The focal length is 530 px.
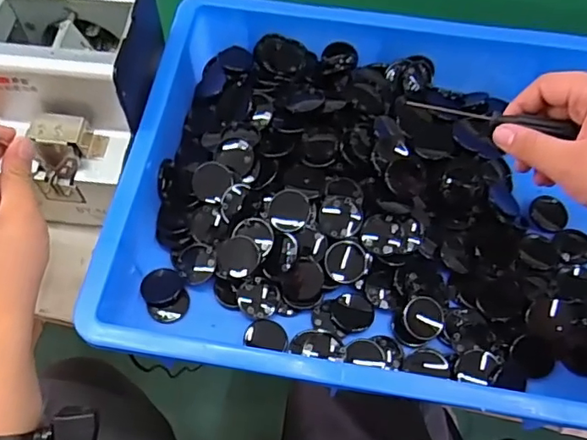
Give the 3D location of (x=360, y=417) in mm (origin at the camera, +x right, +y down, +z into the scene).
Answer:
(78, 229, 591)

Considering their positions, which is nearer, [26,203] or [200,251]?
[26,203]

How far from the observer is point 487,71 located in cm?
61.5

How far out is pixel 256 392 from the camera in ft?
3.576

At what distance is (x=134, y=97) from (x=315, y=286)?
0.751ft

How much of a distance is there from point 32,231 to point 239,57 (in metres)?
0.309

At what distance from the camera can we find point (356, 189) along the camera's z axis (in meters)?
0.496

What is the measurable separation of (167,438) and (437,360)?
1.297ft

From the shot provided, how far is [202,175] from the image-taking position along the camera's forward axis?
1.636ft

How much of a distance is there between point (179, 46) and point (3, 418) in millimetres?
373

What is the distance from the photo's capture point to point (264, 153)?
1.703ft

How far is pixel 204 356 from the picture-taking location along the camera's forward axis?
1.238 ft

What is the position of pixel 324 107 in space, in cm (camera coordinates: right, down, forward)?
(2.9, -10.4, 53.5)

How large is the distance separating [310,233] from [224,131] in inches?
5.43

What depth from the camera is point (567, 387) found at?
437 mm

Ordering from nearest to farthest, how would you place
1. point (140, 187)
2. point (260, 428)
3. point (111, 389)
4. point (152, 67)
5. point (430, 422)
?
point (140, 187) < point (152, 67) < point (111, 389) < point (430, 422) < point (260, 428)

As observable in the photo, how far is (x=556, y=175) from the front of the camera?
0.388 metres

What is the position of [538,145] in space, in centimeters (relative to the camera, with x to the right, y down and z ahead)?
(17.4, -5.1, 40.0)

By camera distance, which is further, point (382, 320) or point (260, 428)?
point (260, 428)

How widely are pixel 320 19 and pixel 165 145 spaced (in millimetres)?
207

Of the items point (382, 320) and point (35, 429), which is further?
point (382, 320)

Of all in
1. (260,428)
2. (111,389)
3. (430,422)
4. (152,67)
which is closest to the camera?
(152,67)

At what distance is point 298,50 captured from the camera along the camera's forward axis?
1.894 ft
